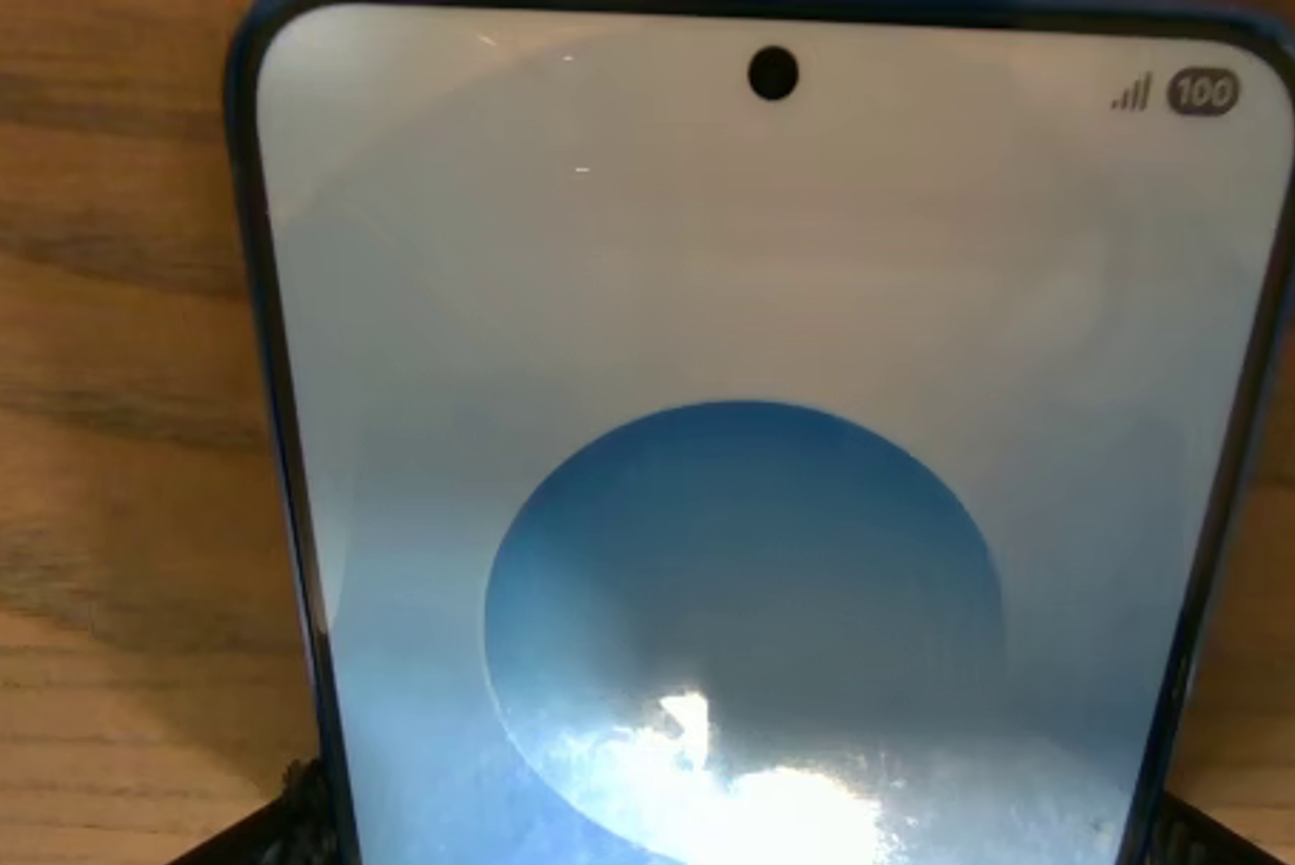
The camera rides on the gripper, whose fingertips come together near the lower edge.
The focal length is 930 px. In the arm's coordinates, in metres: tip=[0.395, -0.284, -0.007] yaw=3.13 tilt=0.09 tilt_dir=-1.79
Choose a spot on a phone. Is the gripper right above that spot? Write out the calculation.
Phone: at (768, 298)
Going straight down, the gripper lands at: (724, 844)
Error right in the image ≈ 0.002 m
Error up in the image ≈ 0.056 m
Image right, in the arm's axes = (cos(yaw), sin(yaw)) = (cos(3.13), sin(3.13)) = (-1.000, 0.012)
Image up, in the arm's axes = (-sin(yaw), cos(yaw)) = (-0.012, -1.000)
Move = error right × image right + error up × image up = 0.002 × (-1.000, 0.012) + 0.056 × (-0.012, -1.000) = (-0.003, -0.056) m
New position = tip + move = (0.395, -0.284) + (-0.003, -0.056) = (0.392, -0.340) m
Length of the move = √((-0.003)² + (-0.056)²) = 0.056 m
Lined up (within 0.02 m)? 0.056 ≥ 0.02, so no
